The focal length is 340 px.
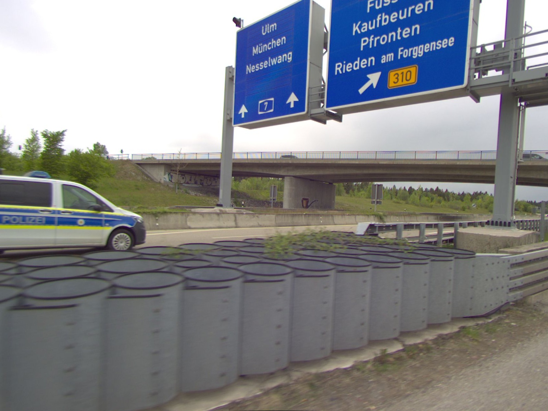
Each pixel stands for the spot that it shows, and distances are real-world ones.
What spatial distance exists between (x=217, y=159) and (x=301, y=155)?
55.2 ft

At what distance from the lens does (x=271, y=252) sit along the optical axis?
4048 millimetres

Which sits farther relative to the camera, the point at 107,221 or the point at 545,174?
the point at 545,174

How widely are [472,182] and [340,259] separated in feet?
188

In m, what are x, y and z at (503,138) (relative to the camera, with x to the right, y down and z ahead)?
(7.38, -2.07, 10.78)

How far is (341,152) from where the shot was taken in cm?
4827

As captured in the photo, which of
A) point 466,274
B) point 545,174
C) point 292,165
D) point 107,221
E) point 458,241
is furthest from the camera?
point 292,165

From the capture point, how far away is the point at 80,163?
4196cm

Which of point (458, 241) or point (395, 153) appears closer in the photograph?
point (458, 241)

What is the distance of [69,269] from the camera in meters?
7.43

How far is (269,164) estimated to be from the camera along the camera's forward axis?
178 ft

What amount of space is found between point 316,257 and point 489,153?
4558cm

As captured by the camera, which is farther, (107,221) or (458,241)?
(458,241)

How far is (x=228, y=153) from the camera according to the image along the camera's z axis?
838 inches

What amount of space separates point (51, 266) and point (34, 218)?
47.0 inches

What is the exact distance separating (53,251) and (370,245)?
29.0ft

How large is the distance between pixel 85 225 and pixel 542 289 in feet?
31.7

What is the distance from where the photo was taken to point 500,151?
1080cm

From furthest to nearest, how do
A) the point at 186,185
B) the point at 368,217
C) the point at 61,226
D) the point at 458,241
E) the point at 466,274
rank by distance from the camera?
the point at 186,185 → the point at 368,217 → the point at 458,241 → the point at 61,226 → the point at 466,274

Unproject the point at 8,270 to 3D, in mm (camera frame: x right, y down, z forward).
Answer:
(-5482, 1282, 7000)

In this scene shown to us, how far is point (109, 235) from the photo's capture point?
890cm

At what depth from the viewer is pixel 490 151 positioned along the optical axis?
134ft

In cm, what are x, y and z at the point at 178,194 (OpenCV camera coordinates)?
(-1403, -155, 4976)
